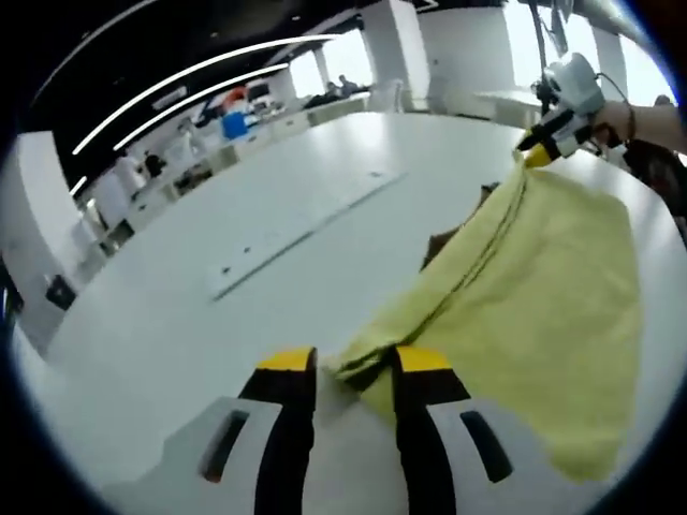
The long pale strip located at [301, 236] or the yellow garment located at [537, 300], which one's closer?
the yellow garment
how far apart the long pale strip located at [301, 236] and the yellow garment located at [537, 300]
~0.215 metres
What's the z-distance of the spot at [303, 246] from the camera?
~0.217 metres
What is the distance between the camera and the spot at [352, 229]?
~0.220 metres
what is the distance from camera to the white table located at [161, 322] minus the distance to the spot at [415, 282]
~0.034 metres
Between the spot at [402, 365] and the spot at [203, 324], what's closest to the camera?
the spot at [402, 365]
